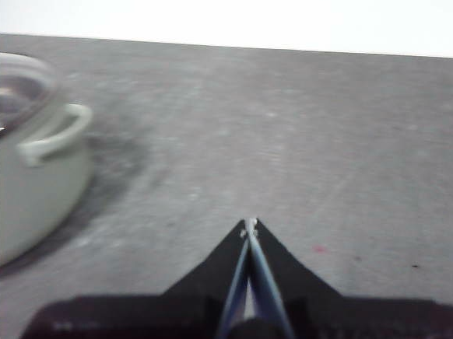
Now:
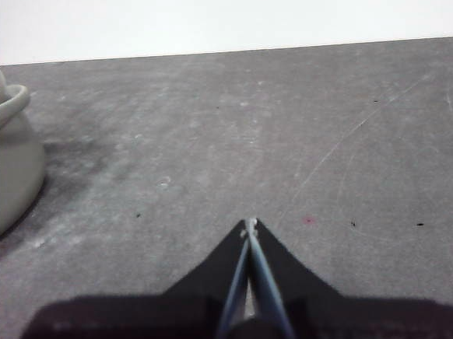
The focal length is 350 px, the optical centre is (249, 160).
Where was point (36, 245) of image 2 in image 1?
[83, 244]
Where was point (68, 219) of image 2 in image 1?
[110, 221]
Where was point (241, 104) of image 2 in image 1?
[269, 114]
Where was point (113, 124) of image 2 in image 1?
[149, 121]
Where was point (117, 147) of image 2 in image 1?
[153, 149]
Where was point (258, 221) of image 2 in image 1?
on the gripper
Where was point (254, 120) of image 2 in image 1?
[279, 135]
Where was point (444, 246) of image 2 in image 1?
[432, 291]
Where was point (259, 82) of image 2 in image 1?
[288, 91]
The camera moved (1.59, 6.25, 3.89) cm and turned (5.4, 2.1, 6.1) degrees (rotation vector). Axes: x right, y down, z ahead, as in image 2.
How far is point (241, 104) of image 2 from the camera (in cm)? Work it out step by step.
Same point in image 1: (269, 114)
Lens distortion: small
Corrected for the turn = (269, 114) rotated by (-5.4, -2.1, -6.1) degrees = (253, 146)
Disparity in y = 146 - 104 = 42 px
Pixels from centre = 146 - 160 = -14 px
Depth = (focal length · move down - pixels from centre · move ahead) / disparity = (350 · 6.25 - (-14) · 3.89) / 42 = (2187.5 - (-54.46)) / 42 = 2241.96 / 42 = 53.4 cm
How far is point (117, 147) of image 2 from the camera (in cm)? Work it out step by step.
Same point in image 1: (153, 149)
Lens distortion: small
Corrected for the turn = (153, 149) rotated by (-5.4, -2.1, -6.1) degrees = (140, 193)
Disparity in y = 193 - 147 = 46 px
Pixels from centre = 193 - 160 = 33 px
Depth = (focal length · move down - pixels from centre · move ahead) / disparity = (350 · 6.25 - 33 · 3.89) / 46 = (2187.5 - 128.37) / 46 = 2059.13 / 46 = 44.8 cm
